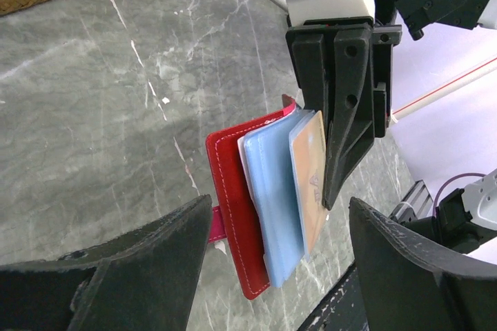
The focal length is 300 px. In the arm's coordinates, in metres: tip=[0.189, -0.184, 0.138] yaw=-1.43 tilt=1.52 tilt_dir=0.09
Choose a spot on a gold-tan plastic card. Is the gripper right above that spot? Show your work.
Gold-tan plastic card: at (308, 179)
Where the gripper would land: (254, 213)
Gap right in the image ≈ 0.032 m
Gap up in the image ≈ 0.031 m
Image right, in the arm's axes = (cos(yaw), sin(yaw)) = (cos(-1.43), sin(-1.43)) = (0.140, -0.990)
Image up, in the arm's axes = (-sin(yaw), cos(yaw)) = (0.990, 0.140)
Move = gap right * image right + gap up * image up = 0.032 * (0.140, -0.990) + 0.031 * (0.990, 0.140) = (0.035, -0.027) m
New position = tip + move = (0.189, -0.184) + (0.035, -0.027) = (0.224, -0.211) m
Distance to move = sqrt(0.035^2 + (-0.027)^2) = 0.044 m
Lined up (within 0.02 m)? 0.044 >= 0.02, so no
